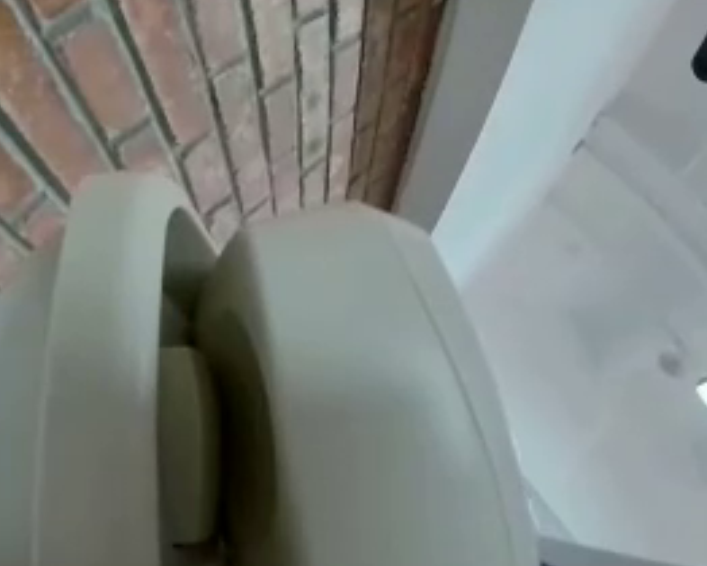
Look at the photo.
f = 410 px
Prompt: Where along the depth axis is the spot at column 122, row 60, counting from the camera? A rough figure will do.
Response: 28 cm

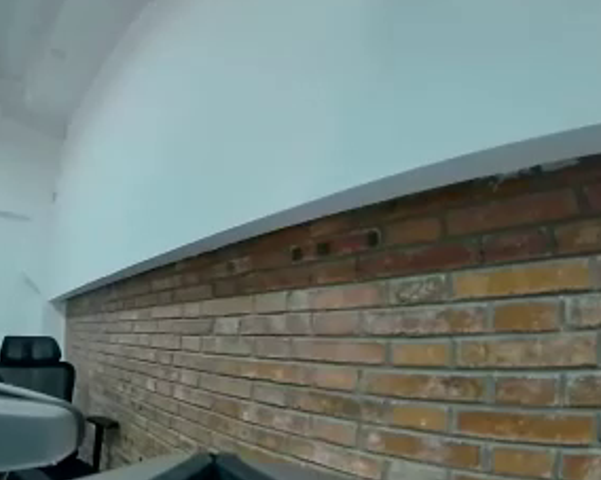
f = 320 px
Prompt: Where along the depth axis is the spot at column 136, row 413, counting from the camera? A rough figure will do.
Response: 109 cm

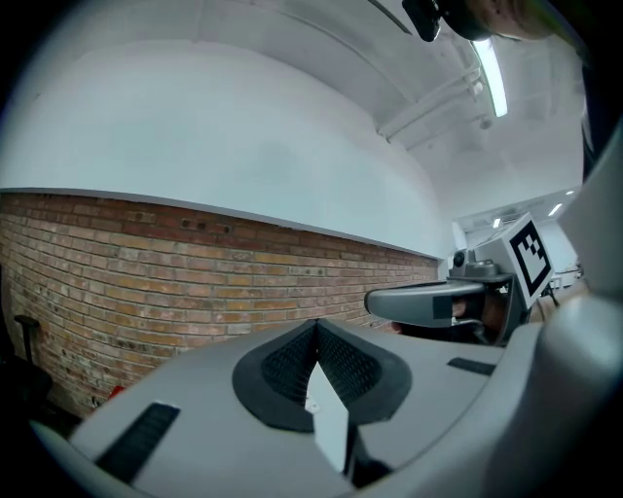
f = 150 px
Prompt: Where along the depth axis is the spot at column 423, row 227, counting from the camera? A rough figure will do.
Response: 158 cm

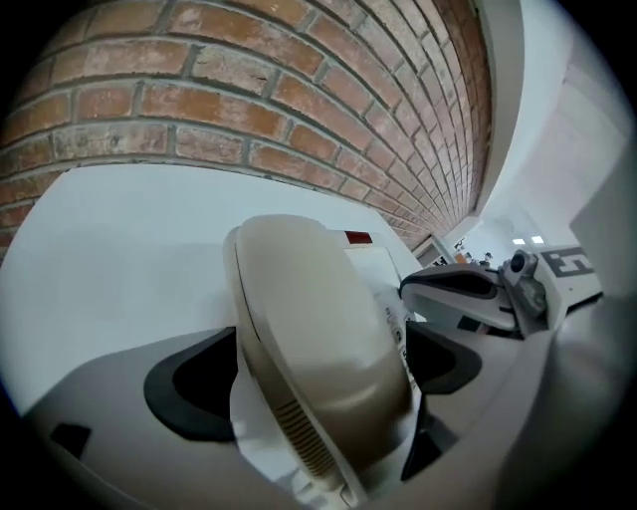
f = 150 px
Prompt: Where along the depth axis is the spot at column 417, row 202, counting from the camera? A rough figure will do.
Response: 64 cm

